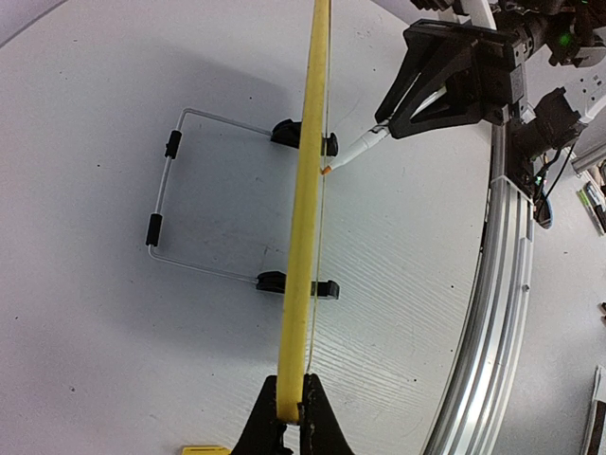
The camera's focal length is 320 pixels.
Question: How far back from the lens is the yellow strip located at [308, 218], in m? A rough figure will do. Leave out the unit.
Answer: 0.07

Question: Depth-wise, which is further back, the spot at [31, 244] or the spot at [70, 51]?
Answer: spot at [70, 51]

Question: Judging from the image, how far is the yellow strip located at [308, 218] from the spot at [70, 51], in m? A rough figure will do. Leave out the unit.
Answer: 0.42

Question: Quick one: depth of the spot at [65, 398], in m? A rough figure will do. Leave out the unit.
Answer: 0.19

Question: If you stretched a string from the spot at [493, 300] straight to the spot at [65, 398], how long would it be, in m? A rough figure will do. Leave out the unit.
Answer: 0.48

